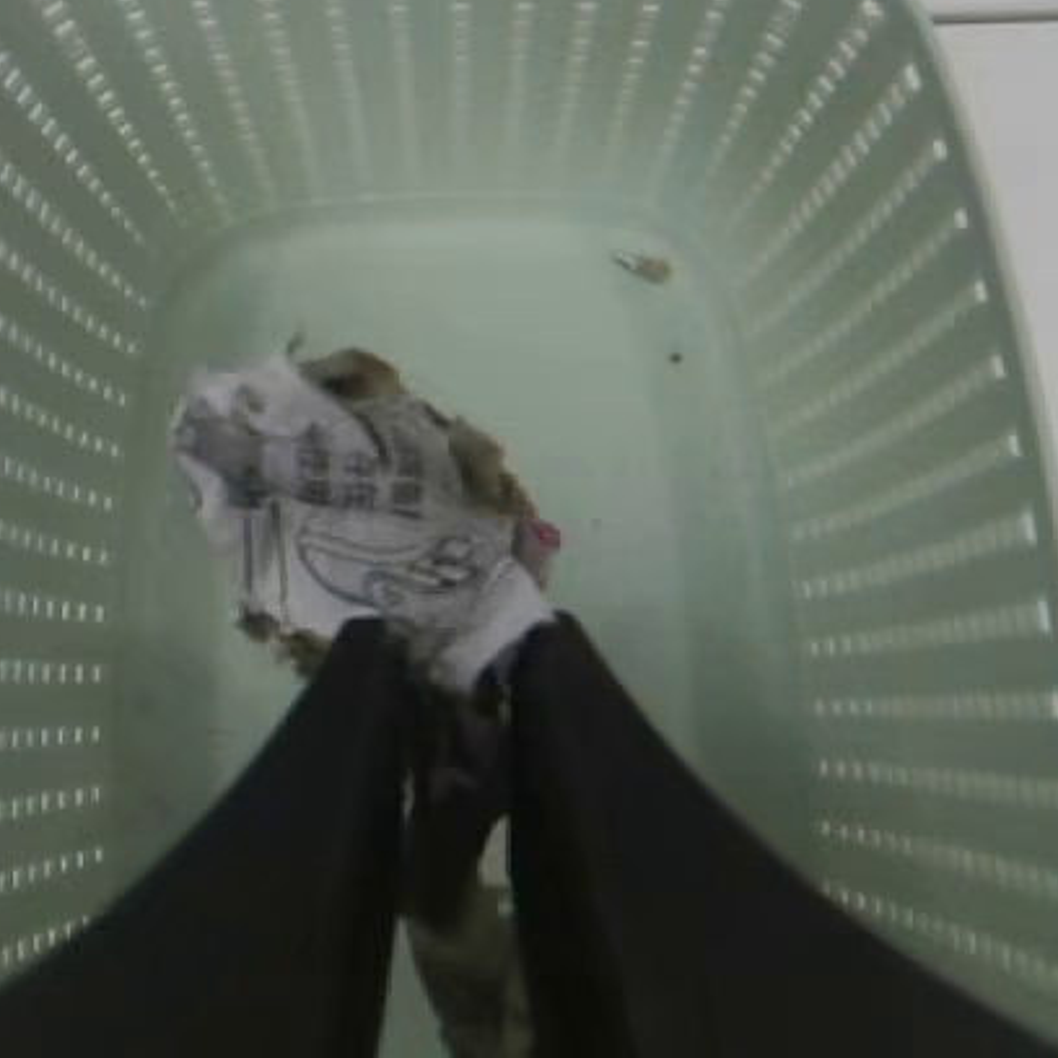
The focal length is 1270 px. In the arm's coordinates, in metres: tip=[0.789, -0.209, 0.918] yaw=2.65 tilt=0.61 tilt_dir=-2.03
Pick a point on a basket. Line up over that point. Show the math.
Basket: pixel (193, 151)
Going straight down, the gripper lands at: (449, 655)
Offset right in the picture ≈ -0.048 m
Offset up in the picture ≈ 0.091 m
Picture right, in the arm's axes = (cos(yaw), sin(yaw)) = (cos(2.65), sin(2.65)) = (-0.882, 0.472)
Picture up, in the arm's axes = (-sin(yaw), cos(yaw)) = (-0.472, -0.882)
Move = offset right × picture right + offset up × picture up = -0.048 × (-0.882, 0.472) + 0.091 × (-0.472, -0.882) = (-0.001, -0.103) m
New position = tip + move = (0.789, -0.209) + (-0.001, -0.103) = (0.788, -0.312) m
Distance to move = √((-0.001)² + (-0.103)²) = 0.103 m
Already lined up (within 0.02 m)? 0.103 ≥ 0.02, so no
